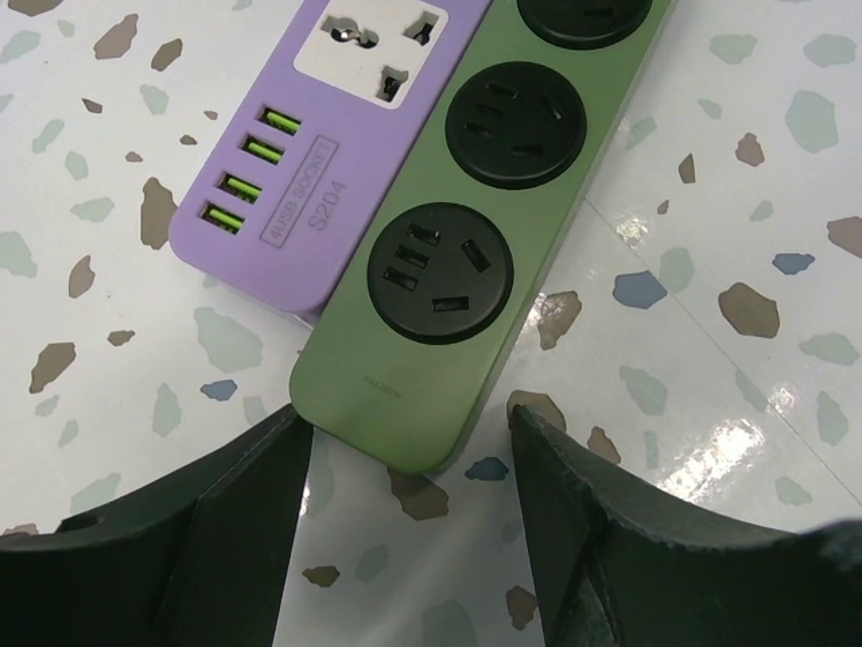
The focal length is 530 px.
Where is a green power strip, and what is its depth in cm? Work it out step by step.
Pixel: (399, 364)
Edges: (403, 166), (558, 247)
Span in pixels = sqrt((558 - 403)**2 + (247 - 166)**2) = 175 px
Real span ~ 4.6 cm
Depth = focal length * real span / span in pixels = 530 * 4.6 / 175 = 13.9 cm
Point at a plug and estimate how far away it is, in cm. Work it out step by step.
Pixel: (516, 120)
Edges: (446, 126), (586, 126)
Span in pixels = 586 - 446 = 140 px
Real span ~ 3.6 cm
Depth = focal length * real span / span in pixels = 530 * 3.6 / 140 = 13.6 cm
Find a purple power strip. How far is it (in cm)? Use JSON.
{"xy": [291, 248], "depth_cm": 13.5}
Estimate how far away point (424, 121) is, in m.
0.141
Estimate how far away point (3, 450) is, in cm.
16.2
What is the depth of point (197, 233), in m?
0.137
